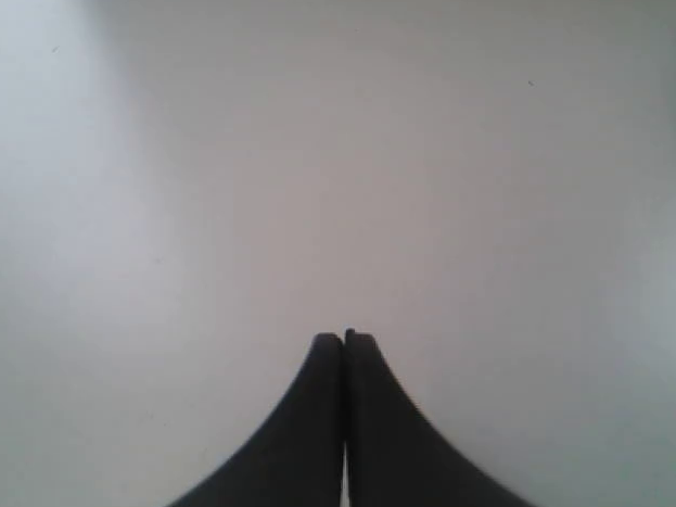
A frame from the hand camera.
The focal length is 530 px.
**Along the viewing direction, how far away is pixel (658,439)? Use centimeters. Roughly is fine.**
approximately 21 cm

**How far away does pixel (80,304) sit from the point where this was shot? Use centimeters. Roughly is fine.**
approximately 26 cm

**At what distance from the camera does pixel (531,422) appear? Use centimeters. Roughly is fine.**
approximately 22 cm

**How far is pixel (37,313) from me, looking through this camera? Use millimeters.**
approximately 261 mm

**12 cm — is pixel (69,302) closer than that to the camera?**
no

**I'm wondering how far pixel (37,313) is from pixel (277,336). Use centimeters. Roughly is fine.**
approximately 12 cm

